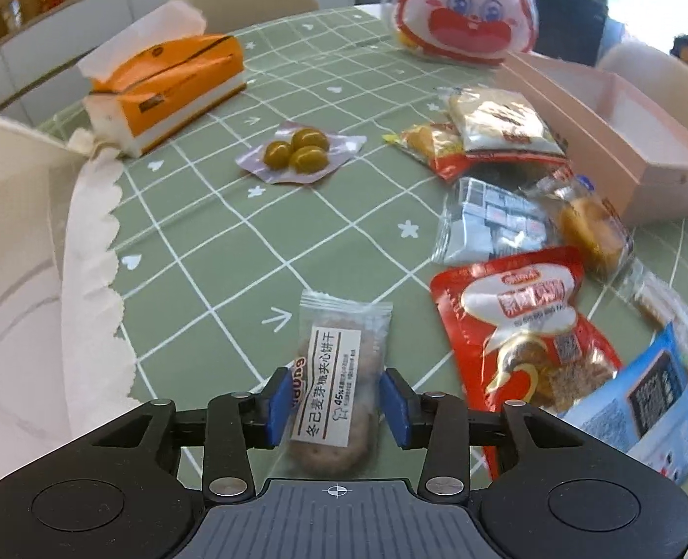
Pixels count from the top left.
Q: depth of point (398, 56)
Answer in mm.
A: 425 mm
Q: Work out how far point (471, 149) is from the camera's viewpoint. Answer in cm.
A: 23.9 cm
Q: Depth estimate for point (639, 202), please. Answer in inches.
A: 8.2 in
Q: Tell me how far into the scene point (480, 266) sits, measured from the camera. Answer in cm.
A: 19.4 cm
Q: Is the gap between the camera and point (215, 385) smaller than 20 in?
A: yes
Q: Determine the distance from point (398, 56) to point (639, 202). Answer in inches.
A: 14.1 in
